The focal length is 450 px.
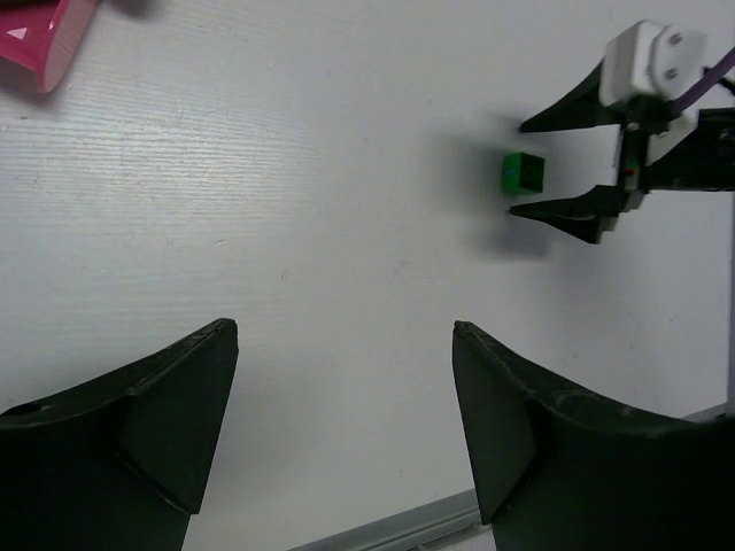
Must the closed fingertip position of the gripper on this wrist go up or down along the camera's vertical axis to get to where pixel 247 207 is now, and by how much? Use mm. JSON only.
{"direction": "up", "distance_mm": 66}

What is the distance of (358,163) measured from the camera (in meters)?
0.34

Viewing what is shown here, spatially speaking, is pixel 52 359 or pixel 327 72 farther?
pixel 327 72

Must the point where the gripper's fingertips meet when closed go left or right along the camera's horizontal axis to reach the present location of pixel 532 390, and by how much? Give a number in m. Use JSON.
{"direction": "right", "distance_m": 0.039}

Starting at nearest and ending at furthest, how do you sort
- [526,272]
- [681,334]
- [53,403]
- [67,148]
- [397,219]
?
1. [53,403]
2. [67,148]
3. [397,219]
4. [526,272]
5. [681,334]

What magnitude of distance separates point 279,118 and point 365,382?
205 mm

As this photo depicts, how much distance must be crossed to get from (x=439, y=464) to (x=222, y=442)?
0.629ft

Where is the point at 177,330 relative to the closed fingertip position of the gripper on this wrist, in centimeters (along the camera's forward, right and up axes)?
(13.6, -11.0, -1.5)

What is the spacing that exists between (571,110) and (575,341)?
0.23m

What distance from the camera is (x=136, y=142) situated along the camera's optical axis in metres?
0.27

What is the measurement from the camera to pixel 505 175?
40.6cm

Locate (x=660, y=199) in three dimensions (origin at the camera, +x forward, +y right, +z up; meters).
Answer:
(0.534, 0.362, 0.097)

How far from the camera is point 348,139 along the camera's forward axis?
33.6cm

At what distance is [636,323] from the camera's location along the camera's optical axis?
521mm

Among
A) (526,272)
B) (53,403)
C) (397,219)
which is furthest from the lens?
(526,272)

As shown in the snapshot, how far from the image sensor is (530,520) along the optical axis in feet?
0.26

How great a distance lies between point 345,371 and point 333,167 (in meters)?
0.15

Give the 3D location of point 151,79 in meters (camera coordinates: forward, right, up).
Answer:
(0.272, -0.126, 0.122)

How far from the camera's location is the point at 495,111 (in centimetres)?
40.4

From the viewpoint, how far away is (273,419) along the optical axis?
0.32m

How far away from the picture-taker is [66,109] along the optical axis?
9.92 inches

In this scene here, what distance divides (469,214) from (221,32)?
0.776 feet

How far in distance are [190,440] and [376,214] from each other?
26.2 cm

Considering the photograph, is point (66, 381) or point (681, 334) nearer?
point (66, 381)

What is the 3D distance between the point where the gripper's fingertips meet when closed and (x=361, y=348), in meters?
0.20

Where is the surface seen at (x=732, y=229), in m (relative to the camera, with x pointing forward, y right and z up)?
(0.620, 0.519, 0.071)

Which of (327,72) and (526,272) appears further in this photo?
(526,272)
